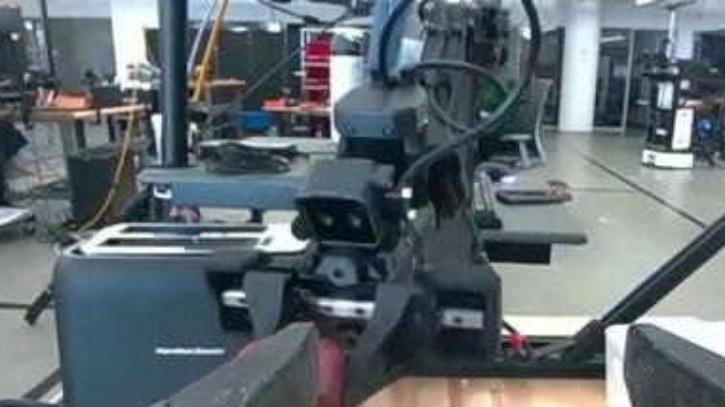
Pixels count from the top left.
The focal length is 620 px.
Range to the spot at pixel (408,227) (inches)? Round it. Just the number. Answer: 16
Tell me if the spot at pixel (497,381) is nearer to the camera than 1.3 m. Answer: yes
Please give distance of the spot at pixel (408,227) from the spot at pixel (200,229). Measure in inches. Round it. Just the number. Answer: 11
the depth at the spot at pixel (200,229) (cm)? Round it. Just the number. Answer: 59
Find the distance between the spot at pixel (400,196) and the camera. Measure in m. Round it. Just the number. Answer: 0.38
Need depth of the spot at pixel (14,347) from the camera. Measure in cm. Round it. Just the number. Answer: 265
